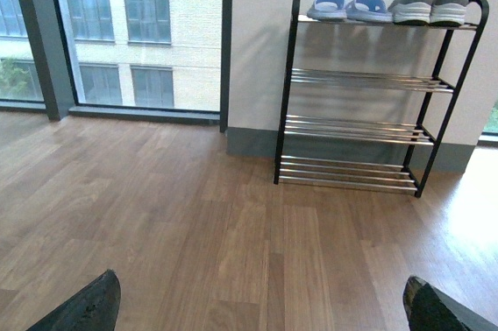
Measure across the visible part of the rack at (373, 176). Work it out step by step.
Real span ~ 55.0 cm
Opposite edges: (284, 81), (457, 97)
Span in the image = sqrt((457 - 284)**2 + (97 - 81)**2) = 174 px
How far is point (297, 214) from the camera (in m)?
1.08
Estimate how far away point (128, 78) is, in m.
1.83
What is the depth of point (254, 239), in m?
0.95
